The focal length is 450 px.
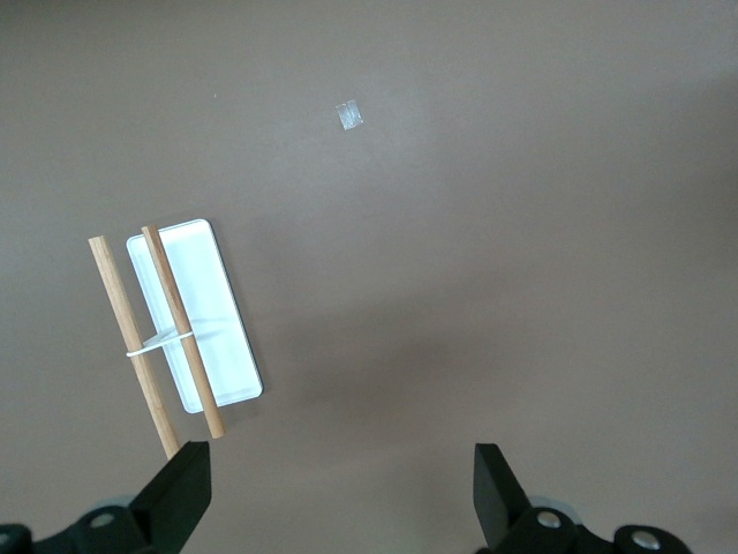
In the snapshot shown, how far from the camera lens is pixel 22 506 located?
60.9cm

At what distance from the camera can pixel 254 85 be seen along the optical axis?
1.747 feet

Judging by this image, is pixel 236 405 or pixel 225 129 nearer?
pixel 225 129

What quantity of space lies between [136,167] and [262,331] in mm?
254

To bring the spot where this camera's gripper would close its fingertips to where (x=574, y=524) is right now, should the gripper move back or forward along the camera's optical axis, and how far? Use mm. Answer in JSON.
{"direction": "back", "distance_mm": 63}

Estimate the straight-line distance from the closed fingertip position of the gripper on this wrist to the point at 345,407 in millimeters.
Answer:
450

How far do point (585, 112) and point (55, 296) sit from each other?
2.311 feet

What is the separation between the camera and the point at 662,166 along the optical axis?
1.839 feet

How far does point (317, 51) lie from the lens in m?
0.528

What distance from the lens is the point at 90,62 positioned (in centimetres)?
52.3

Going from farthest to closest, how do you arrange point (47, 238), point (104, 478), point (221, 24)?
1. point (104, 478)
2. point (47, 238)
3. point (221, 24)

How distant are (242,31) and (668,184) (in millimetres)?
558

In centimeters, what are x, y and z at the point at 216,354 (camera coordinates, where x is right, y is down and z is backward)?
(-20.3, 9.5, -57.8)

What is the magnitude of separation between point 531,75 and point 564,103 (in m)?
0.054

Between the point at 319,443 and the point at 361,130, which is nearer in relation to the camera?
the point at 361,130

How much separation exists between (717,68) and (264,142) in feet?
1.841

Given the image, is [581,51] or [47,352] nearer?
[581,51]

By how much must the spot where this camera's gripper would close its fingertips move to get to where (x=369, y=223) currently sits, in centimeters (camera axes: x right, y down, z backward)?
(0.6, -13.5, -39.8)

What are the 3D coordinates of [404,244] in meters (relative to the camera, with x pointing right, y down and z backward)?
(0.039, -0.047, -0.567)

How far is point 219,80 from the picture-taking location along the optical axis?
0.530 meters

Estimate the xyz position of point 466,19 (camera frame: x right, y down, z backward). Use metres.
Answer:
(0.111, -0.312, -0.527)

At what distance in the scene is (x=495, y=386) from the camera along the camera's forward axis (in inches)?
23.66

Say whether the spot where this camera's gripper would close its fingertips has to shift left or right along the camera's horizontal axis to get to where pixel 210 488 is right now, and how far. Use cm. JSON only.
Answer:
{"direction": "left", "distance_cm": 4.6}

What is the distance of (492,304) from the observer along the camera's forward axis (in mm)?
583

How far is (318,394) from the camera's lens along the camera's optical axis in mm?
596

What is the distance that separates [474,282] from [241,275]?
298 millimetres

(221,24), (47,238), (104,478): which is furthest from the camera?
(104,478)
